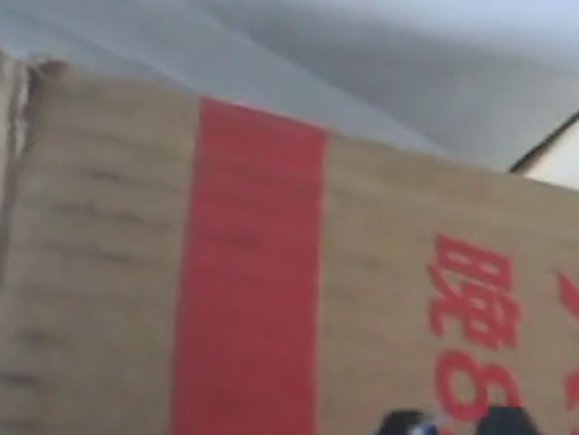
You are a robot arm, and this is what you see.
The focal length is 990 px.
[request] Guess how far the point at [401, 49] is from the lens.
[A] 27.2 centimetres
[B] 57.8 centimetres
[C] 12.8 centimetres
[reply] A
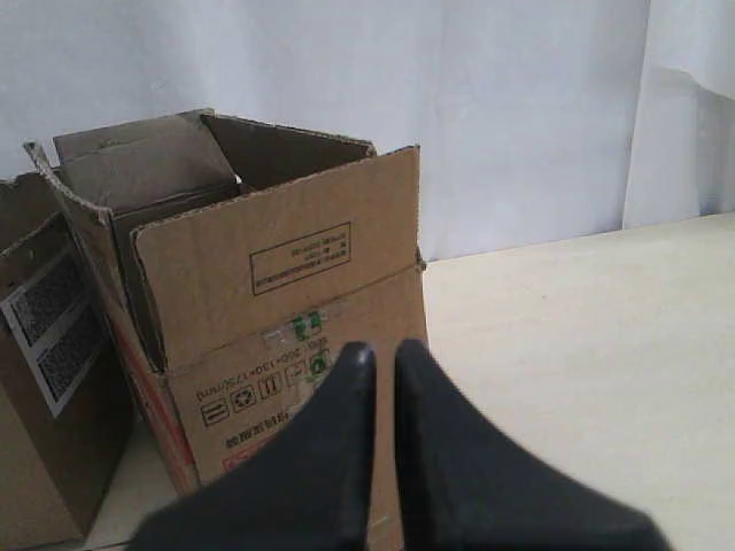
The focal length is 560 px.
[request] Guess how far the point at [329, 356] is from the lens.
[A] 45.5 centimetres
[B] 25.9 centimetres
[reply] B
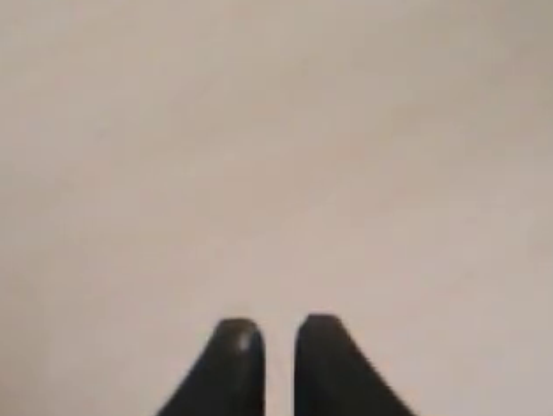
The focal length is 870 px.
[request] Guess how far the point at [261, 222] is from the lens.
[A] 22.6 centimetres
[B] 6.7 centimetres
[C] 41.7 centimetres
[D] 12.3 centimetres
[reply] C
